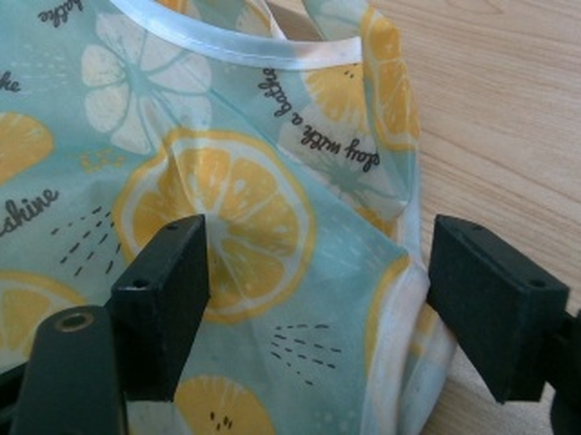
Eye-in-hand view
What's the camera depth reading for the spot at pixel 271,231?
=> Approx. 10.1 centimeters.
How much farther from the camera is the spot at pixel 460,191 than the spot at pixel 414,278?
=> Approx. 3.0 centimeters.
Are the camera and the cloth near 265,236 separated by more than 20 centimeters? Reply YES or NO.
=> NO.
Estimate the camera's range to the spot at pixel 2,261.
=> Approx. 9.5 centimeters.
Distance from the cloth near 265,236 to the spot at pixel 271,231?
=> Approx. 0.2 centimeters.
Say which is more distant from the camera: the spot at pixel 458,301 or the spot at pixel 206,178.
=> The spot at pixel 206,178.
